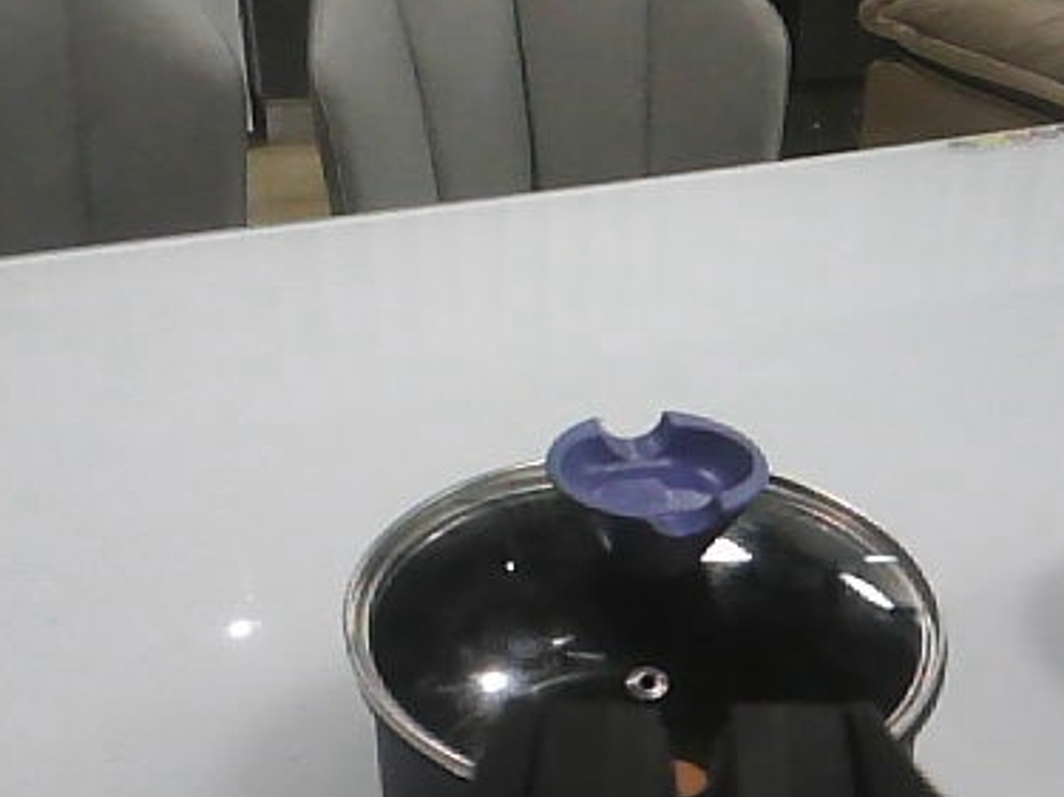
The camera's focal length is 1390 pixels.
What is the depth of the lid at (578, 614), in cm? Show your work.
Real span ≈ 16.7 cm
Edges: (347, 626), (931, 598)
Span in pixels = √((931 − 347)² + (626 − 598)²) = 585 px
Distance from the camera = focal length × real span ÷ span in pixels = 1390 × 16.7 ÷ 585 = 39.7 cm
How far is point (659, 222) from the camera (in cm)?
91.8
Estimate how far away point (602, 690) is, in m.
0.374
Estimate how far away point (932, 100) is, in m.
1.828
